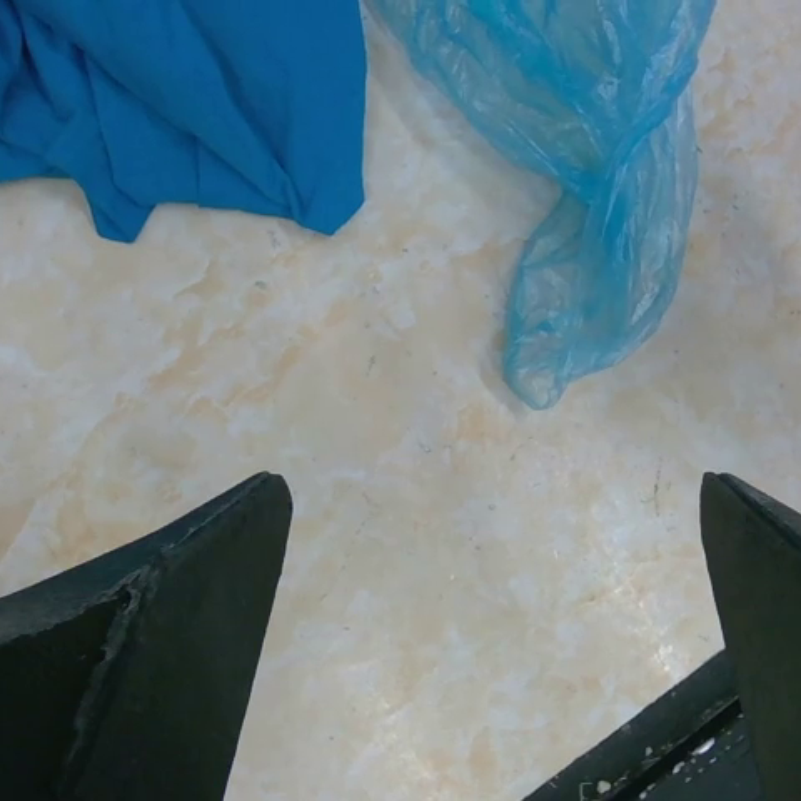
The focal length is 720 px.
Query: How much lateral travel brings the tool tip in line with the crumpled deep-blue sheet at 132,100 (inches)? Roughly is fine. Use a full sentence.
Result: Measured sideways from the fingers, the position of the crumpled deep-blue sheet at 132,100 is 7 inches to the left.
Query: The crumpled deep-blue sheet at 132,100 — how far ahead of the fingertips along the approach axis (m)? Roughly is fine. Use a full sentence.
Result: Along where the gripper points, the separation between its tips and the crumpled deep-blue sheet at 132,100 is 0.24 metres.
